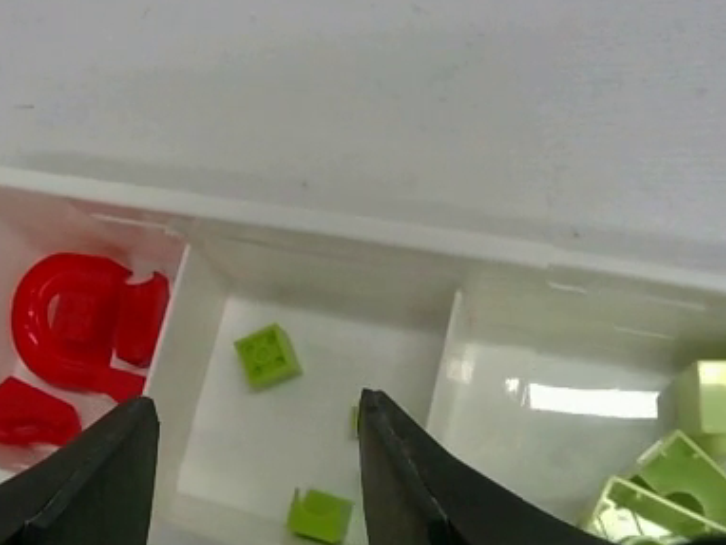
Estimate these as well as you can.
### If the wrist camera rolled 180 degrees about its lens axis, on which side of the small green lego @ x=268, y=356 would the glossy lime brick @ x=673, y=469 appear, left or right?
left

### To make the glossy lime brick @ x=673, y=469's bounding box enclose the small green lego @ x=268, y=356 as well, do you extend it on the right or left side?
left

